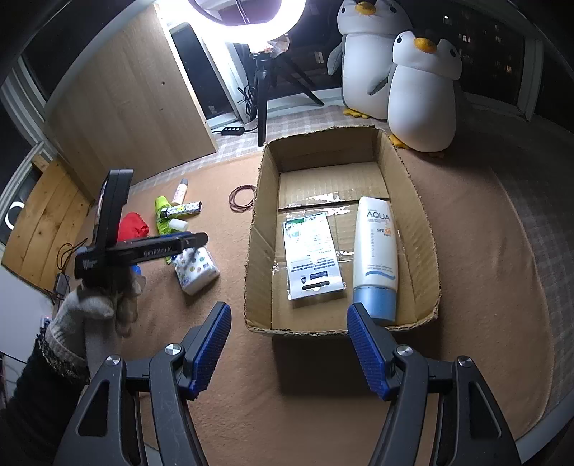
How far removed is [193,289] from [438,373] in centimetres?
28.1

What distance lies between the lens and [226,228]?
1.056 feet

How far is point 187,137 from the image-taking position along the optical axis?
41.6 cm

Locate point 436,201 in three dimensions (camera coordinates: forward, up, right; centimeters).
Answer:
(25.2, 6.4, 20.3)

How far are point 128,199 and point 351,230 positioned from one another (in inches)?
22.75

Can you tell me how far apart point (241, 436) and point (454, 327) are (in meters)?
0.263

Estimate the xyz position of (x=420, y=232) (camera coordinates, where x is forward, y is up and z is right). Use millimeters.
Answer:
(190, 16, 130)

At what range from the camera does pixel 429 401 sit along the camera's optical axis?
149 millimetres

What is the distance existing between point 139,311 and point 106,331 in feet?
0.448

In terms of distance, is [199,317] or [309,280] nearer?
[309,280]

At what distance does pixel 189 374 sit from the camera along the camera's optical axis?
65 mm

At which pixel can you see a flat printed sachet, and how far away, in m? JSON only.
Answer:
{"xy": [312, 258], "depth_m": 0.243}

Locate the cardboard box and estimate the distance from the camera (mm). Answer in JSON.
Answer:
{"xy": [257, 229], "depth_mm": 234}

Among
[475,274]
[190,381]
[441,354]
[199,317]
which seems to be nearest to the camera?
[190,381]

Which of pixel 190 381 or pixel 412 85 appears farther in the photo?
pixel 412 85

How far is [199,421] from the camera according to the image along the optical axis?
194mm

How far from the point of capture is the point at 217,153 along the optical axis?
17.50 inches

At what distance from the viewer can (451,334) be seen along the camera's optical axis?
17.5 cm

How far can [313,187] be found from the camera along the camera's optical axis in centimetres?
30.7
